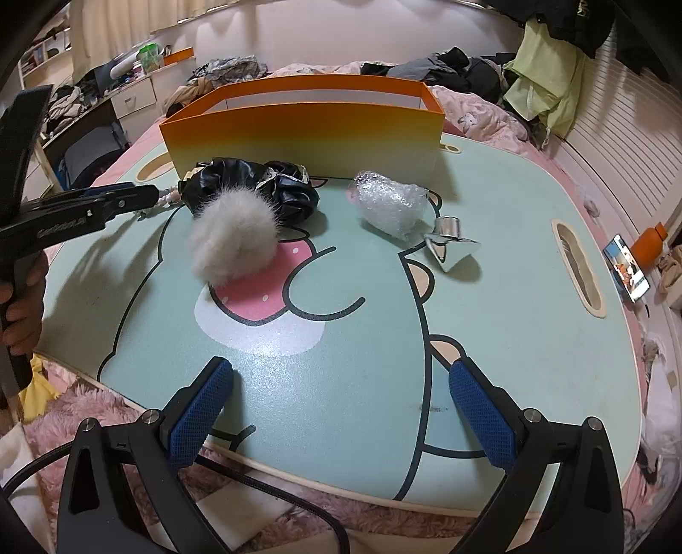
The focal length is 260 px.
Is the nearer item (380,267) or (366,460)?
(366,460)

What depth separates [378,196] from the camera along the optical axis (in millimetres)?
145

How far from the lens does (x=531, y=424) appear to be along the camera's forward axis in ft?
0.191

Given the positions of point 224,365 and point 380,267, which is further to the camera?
point 380,267

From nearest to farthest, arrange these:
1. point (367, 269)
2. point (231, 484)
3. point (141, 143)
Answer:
point (231, 484) < point (367, 269) < point (141, 143)

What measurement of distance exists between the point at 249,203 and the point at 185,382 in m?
0.095

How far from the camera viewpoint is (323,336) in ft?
0.407

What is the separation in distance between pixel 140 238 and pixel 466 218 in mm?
257

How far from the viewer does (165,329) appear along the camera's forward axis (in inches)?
4.92

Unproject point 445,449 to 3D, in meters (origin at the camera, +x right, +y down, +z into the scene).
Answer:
(0.045, 0.069, 0.091)

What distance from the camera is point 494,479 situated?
7.9 cm

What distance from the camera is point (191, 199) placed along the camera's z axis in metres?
0.139

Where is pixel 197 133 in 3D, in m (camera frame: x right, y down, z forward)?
(-0.117, -0.128, 0.164)

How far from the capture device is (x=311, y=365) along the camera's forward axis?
0.381 feet

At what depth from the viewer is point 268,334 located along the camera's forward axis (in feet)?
0.410

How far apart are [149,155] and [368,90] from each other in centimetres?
31.2

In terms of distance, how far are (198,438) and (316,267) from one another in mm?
106

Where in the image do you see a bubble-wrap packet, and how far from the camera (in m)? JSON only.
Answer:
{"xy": [390, 205], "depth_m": 0.144}
